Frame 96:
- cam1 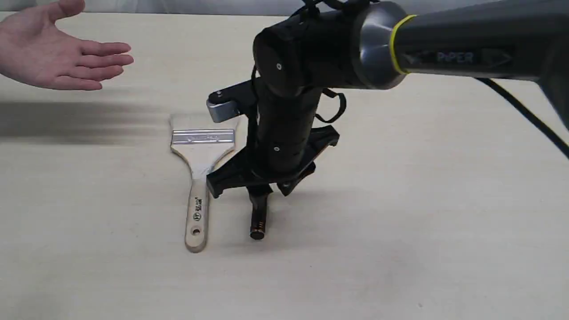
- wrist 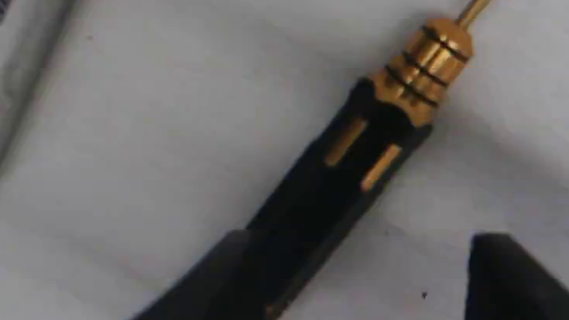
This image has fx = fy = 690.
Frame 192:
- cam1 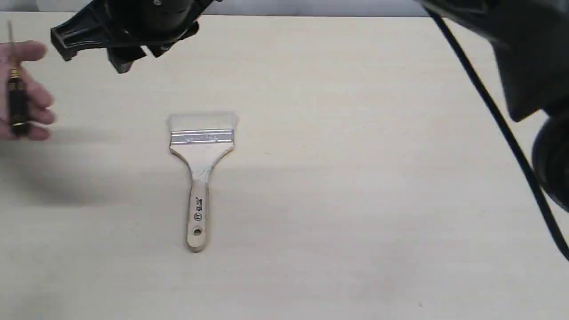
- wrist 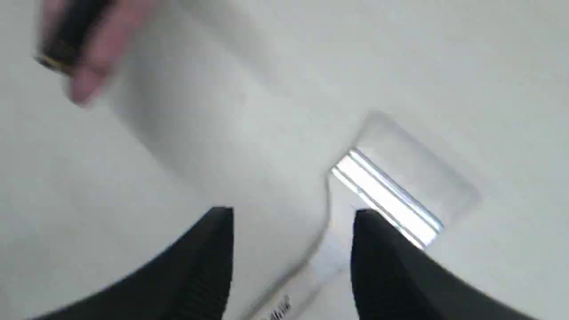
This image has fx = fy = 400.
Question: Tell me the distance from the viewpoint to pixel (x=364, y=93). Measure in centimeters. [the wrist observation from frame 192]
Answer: The camera is 33.6cm from pixel (x=364, y=93).

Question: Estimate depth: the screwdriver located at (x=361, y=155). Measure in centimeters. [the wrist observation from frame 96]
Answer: That's 13.9cm.

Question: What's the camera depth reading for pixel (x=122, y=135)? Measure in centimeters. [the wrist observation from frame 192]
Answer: Maybe 34.3cm.

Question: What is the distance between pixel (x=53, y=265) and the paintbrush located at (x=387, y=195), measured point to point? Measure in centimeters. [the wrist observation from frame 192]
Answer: It comes to 27.7cm.

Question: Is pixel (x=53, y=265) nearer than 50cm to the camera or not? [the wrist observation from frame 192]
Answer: Yes.

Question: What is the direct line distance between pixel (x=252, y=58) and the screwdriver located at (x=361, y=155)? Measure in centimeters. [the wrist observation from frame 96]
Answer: Best guess: 3.3cm.

